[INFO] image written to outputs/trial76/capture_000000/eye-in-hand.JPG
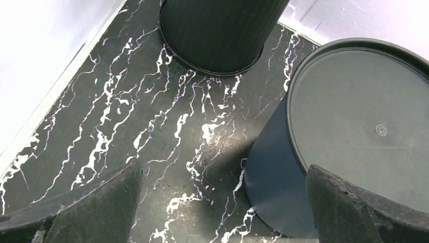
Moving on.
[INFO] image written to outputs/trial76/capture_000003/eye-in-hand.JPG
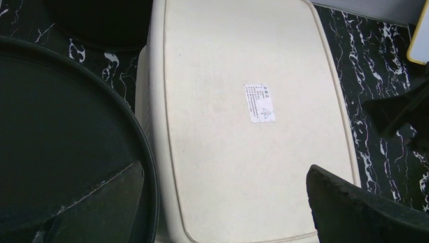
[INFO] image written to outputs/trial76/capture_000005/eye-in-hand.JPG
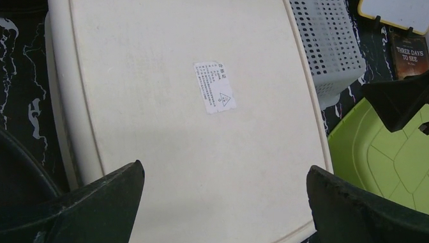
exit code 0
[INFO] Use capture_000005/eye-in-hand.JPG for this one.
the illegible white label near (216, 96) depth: 0.250 m
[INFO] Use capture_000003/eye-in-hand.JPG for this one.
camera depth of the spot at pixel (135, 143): 0.209 m
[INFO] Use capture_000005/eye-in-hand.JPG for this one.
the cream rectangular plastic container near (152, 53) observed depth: 0.233 m
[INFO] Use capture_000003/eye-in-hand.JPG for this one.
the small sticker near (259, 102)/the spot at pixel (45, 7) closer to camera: The small sticker near (259, 102)
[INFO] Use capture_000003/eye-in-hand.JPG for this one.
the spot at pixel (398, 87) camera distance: 0.672 m
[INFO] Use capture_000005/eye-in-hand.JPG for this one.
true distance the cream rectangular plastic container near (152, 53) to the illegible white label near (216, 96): 0.065 m
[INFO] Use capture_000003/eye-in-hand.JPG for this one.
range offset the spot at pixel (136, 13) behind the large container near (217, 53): 0.113 m
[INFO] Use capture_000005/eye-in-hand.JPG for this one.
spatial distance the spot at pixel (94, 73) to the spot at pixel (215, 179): 0.125 m
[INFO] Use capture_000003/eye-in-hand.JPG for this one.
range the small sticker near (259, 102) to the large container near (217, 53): 0.075 m
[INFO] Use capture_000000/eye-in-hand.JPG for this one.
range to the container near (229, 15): 0.441 m
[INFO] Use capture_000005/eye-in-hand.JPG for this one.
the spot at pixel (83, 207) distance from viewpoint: 0.090 m
